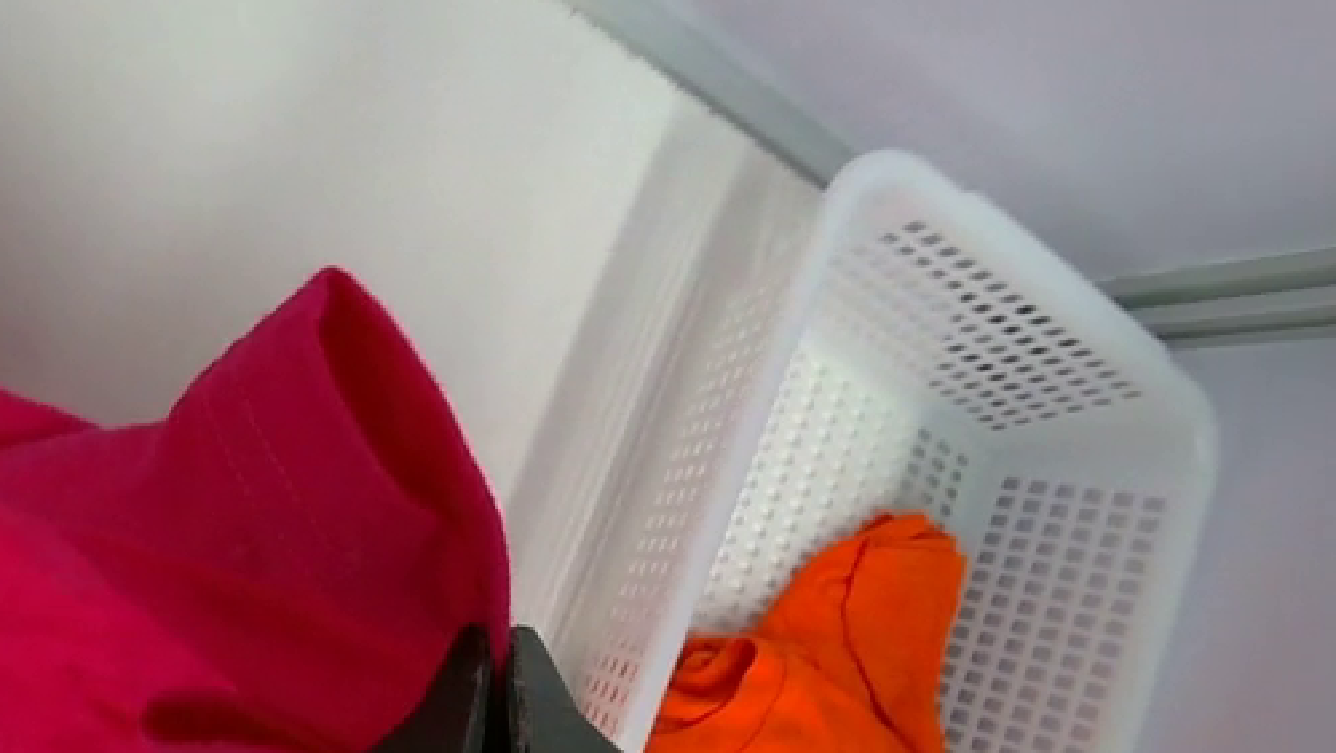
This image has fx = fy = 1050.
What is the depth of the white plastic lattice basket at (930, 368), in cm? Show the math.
Actual span ≈ 26.1 cm
Opposite edges: (643, 415), (1183, 583)
Span in the image = √((1183 − 643)² + (583 − 415)²) = 566 px
Distance from the camera = focal length × actual span ÷ span in the image = 1050 × 26.1 ÷ 566 = 48.4 cm
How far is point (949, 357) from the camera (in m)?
0.496
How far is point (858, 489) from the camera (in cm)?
52.4
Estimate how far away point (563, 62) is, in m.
0.447
